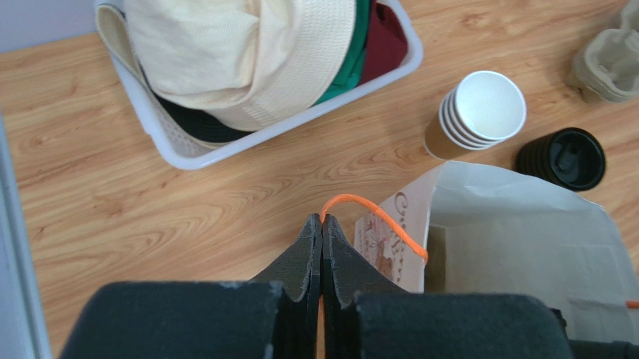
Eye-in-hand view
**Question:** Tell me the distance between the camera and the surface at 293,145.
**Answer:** 48.1 cm

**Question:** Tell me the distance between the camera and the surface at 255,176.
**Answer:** 46.4 cm

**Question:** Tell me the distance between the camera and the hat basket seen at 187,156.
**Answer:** 37.8 cm

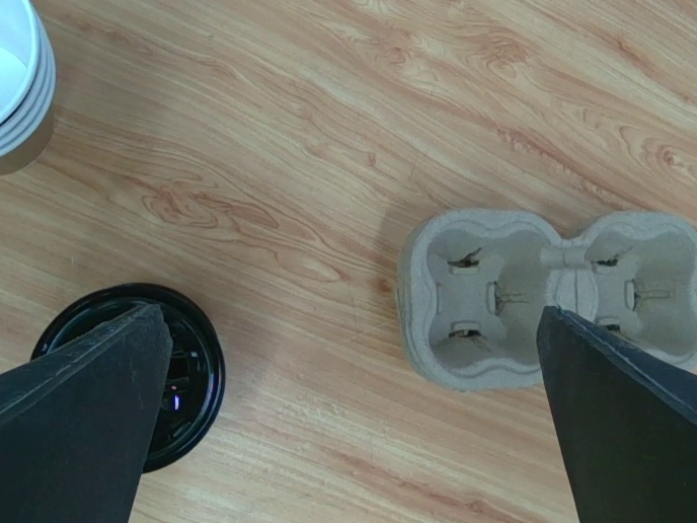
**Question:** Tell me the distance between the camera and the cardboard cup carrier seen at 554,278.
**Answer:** 39.4 cm

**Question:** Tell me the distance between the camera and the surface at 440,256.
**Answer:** 39.9 cm

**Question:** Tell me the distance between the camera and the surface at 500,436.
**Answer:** 44.6 cm

